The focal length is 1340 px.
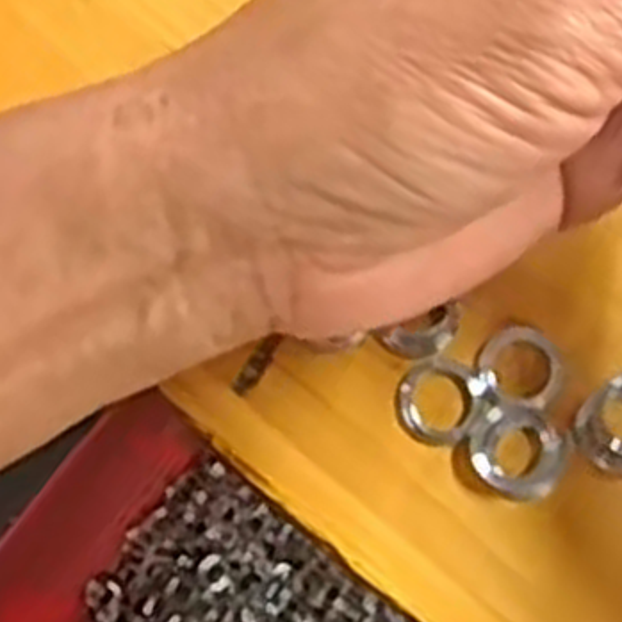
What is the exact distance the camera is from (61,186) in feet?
0.68

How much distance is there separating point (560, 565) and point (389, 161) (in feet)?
0.37

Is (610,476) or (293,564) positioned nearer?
(610,476)

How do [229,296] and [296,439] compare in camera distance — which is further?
[296,439]

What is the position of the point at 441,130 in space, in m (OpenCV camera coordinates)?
(0.018, -0.025, 0.188)

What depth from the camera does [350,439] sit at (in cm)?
27.4

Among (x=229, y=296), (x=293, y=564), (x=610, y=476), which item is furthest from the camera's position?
(x=293, y=564)

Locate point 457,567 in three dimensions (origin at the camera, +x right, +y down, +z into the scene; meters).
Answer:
(0.029, 0.050, 0.272)

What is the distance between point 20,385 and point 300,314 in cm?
4.9

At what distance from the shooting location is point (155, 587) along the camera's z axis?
745 mm

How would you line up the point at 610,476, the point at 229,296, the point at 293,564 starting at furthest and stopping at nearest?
the point at 293,564 → the point at 610,476 → the point at 229,296

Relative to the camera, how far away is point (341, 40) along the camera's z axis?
0.631 feet

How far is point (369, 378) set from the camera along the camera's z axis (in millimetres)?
274

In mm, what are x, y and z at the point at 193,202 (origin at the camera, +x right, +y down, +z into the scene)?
(-17, -16, 200)

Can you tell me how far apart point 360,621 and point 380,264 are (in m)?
0.54

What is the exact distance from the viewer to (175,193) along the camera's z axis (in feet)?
0.66

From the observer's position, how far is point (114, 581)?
29.55 inches

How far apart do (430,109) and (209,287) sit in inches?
1.93

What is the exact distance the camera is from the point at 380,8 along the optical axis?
19.1 centimetres

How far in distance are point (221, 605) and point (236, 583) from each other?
13 mm

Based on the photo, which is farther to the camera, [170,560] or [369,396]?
[170,560]

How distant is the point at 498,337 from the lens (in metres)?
0.27

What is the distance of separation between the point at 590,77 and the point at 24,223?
0.09m
